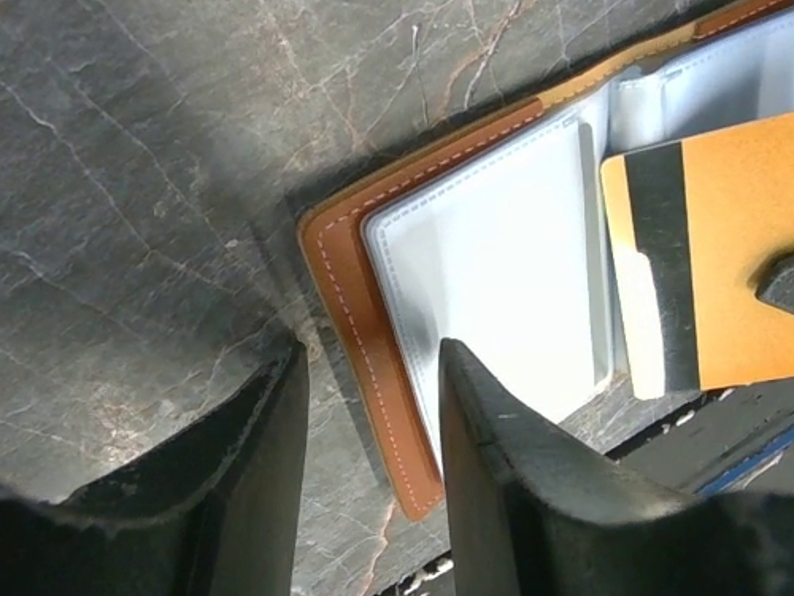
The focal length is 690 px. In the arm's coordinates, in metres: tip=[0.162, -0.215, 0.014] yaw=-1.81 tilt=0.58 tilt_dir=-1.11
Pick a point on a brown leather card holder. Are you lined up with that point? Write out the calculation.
Brown leather card holder: pixel (339, 274)
Spot straight below the gripper: (363, 345)
Gap right in the image ≈ -0.005 m
Gap up in the image ≈ 0.018 m
Image right, in the arm's axes = (cos(yaw), sin(yaw)) = (cos(-1.81), sin(-1.81)) = (-0.237, -0.972)
Image up, in the arm's axes = (-sin(yaw), cos(yaw)) = (0.972, -0.237)
Move = gap right × image right + gap up × image up = -0.005 × (-0.237, -0.972) + 0.018 × (0.972, -0.237) = (0.019, 0.001) m
Target = tip + move = (0.162, -0.215) + (0.019, 0.001) = (0.181, -0.214) m
Length of the move = √(0.019² + 0.001²) = 0.019 m
Lined up (within 0.02 m)? 0.019 < 0.02, so yes
